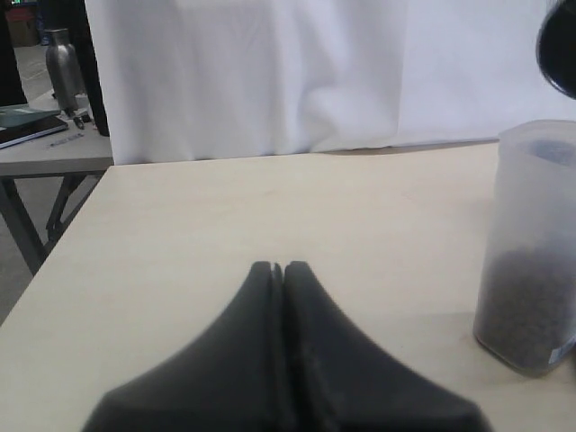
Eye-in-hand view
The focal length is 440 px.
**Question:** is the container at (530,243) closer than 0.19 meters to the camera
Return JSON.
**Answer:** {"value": false}

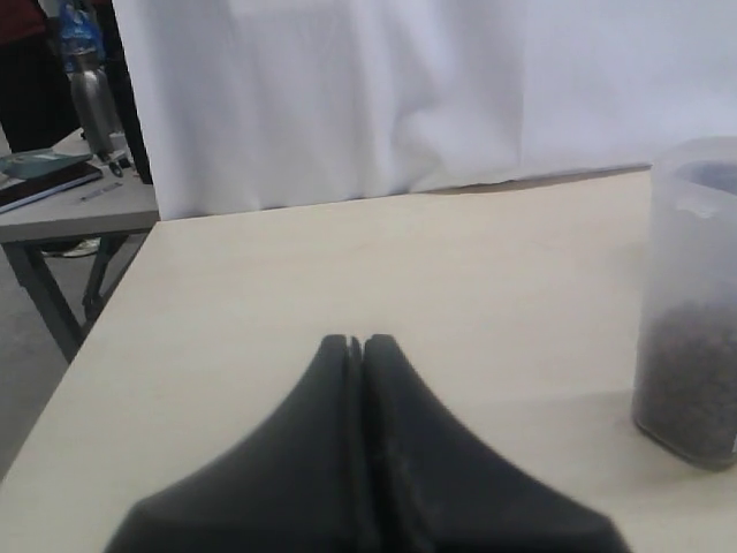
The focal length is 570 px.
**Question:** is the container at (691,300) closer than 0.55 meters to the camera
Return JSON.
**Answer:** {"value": true}

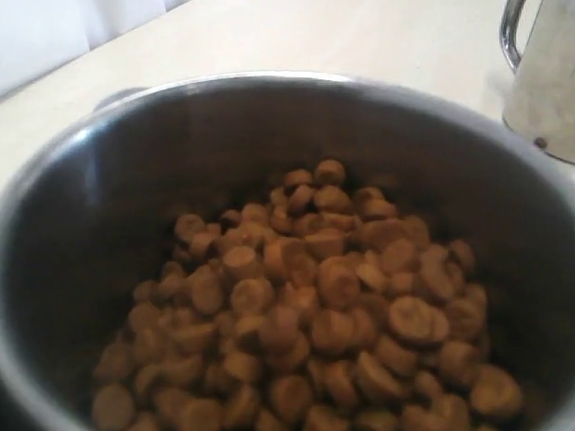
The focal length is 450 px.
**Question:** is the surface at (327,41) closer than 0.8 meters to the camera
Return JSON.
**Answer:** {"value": true}

